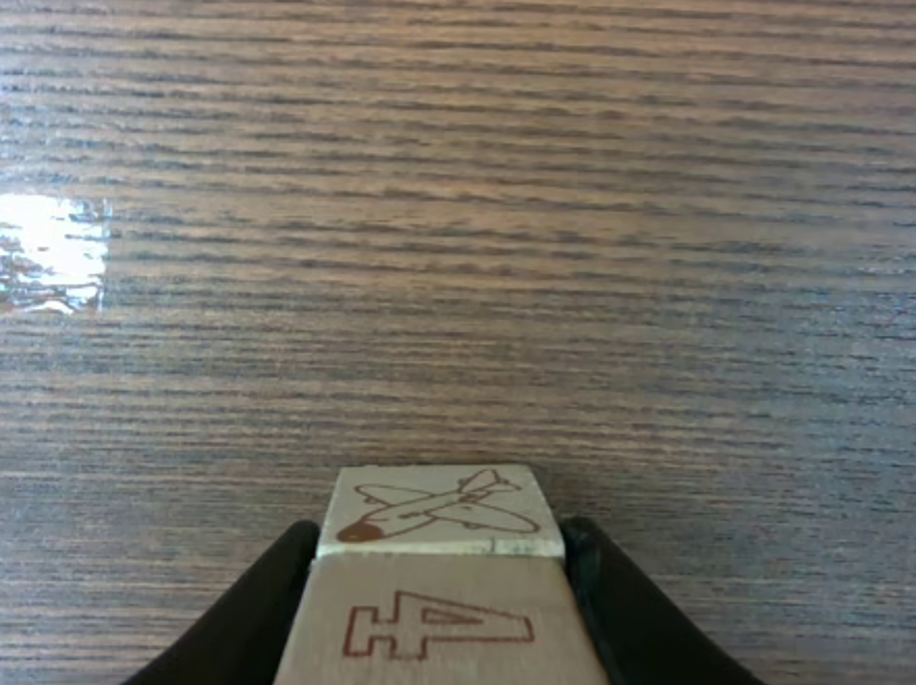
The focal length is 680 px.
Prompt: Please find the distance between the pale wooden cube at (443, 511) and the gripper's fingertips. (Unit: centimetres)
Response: Around 0.7 cm, I'd say.

